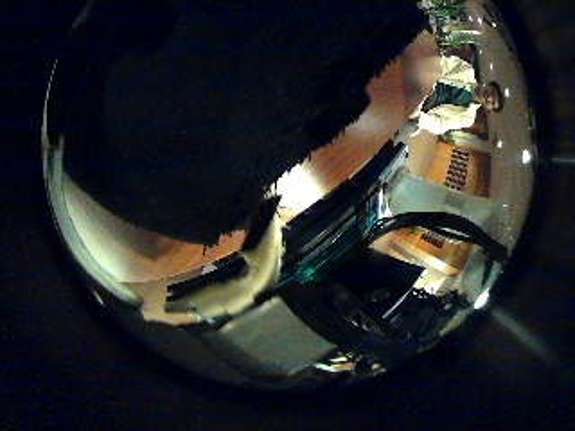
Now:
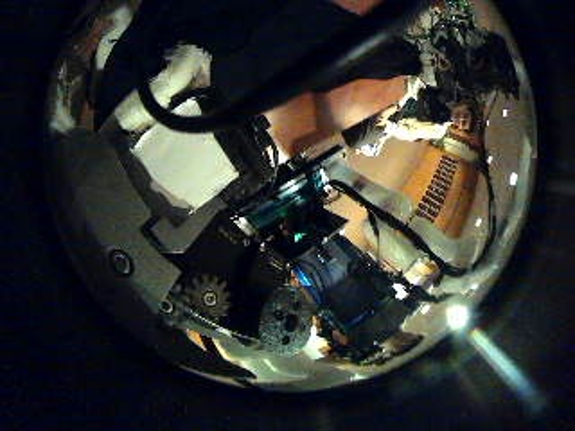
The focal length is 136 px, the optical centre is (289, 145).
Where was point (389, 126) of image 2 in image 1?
[422, 117]
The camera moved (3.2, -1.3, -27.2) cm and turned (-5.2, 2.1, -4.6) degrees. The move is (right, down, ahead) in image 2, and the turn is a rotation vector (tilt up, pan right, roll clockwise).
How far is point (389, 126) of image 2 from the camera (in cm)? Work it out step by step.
Same point in image 1: (422, 117)
Lens distortion: too large to triangulate
Estimated depth ≈ 85.0 cm
